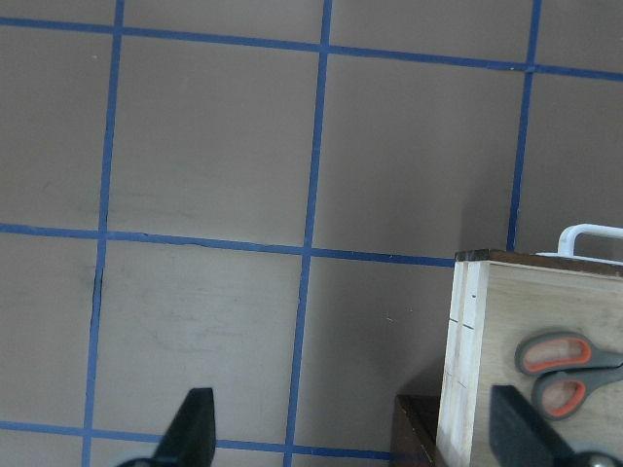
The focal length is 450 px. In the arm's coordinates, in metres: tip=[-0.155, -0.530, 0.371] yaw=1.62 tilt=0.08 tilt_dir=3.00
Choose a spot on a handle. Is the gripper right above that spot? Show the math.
Handle: pixel (561, 391)
Spot straight below the gripper: (320, 274)
Error right in the picture: about 0.220 m
Error up in the picture: about -0.099 m
Picture right, in the arm's axes = (cos(yaw), sin(yaw)) = (cos(1.62), sin(1.62)) = (-0.049, 0.999)
Picture up, in the arm's axes = (-sin(yaw), cos(yaw)) = (-0.999, -0.049)
Move = error right * picture right + error up * picture up = 0.220 * (-0.049, 0.999) + (-0.099) * (-0.999, -0.049) = (0.088, 0.225) m
New position = tip + move = (-0.155, -0.530) + (0.088, 0.225) = (-0.067, -0.305) m
Length of the move = sqrt(0.088^2 + 0.225^2) = 0.242 m
Lined up (within 0.02 m)? 0.242 >= 0.02, so no
